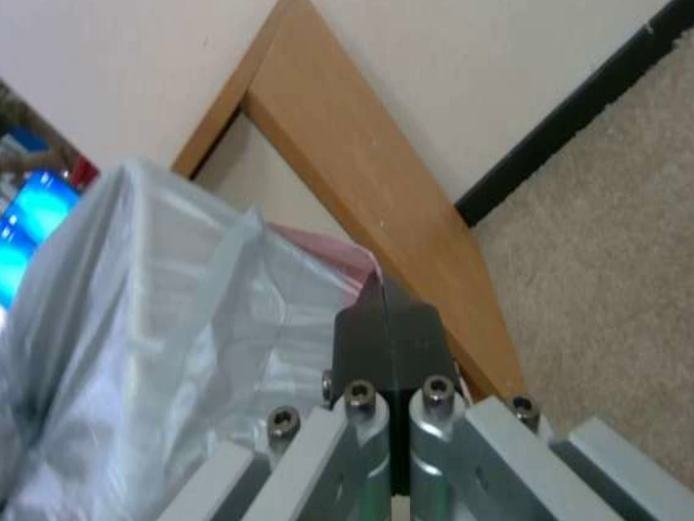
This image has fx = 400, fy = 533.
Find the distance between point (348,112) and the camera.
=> Approximately 45 centimetres
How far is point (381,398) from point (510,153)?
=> Approximately 69 centimetres
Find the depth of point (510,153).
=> Approximately 70 centimetres
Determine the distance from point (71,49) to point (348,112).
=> Approximately 47 centimetres
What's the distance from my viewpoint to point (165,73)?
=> Approximately 63 centimetres
